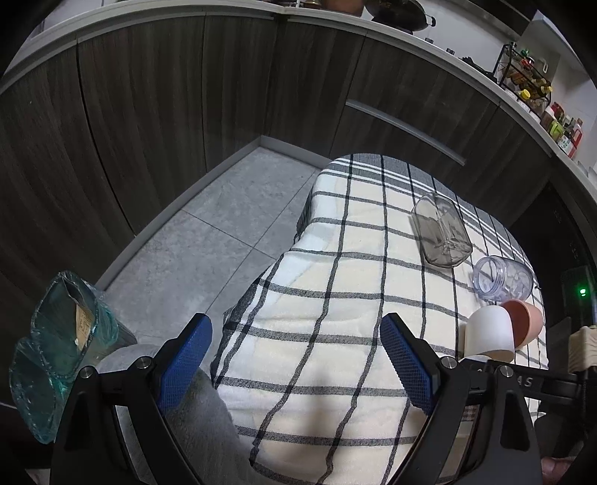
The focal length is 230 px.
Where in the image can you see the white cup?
(489, 332)

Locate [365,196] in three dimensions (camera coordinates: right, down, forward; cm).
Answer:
(10.2, -8.5, 32.3)

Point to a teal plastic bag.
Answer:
[56, 354]

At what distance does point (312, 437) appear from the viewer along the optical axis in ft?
0.467

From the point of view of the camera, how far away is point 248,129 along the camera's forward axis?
0.965 m

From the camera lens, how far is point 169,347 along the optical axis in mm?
78

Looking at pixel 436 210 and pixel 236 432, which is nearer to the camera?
pixel 236 432

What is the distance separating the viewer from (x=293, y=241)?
0.867 meters

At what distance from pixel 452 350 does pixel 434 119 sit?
89.8 cm

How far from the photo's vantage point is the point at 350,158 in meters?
0.382

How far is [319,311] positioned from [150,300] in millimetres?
660

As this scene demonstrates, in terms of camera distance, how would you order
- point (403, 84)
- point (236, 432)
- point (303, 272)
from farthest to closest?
point (403, 84), point (303, 272), point (236, 432)

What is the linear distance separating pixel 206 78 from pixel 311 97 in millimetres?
494

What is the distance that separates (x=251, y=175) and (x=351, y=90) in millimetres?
605

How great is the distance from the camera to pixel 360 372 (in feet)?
0.595

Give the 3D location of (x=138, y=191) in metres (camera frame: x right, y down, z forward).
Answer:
(-0.484, -0.193, 0.568)

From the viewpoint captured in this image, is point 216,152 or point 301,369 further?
point 216,152

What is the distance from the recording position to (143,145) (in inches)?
19.41

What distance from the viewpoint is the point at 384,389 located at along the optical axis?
0.174 metres
